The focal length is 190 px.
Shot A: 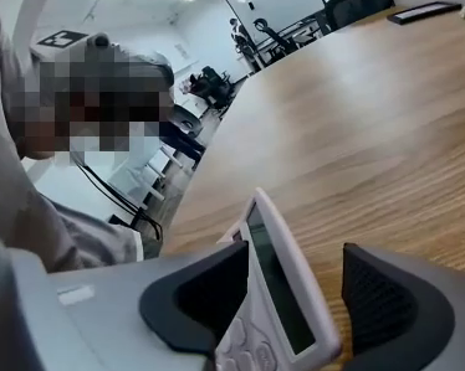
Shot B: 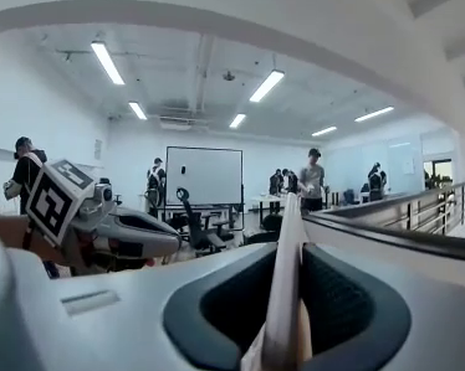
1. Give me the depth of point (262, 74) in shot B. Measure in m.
3.78 meters
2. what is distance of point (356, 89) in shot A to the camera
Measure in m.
0.22 meters
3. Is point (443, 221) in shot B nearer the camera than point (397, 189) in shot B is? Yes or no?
yes
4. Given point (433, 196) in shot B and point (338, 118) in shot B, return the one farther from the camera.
point (338, 118) in shot B
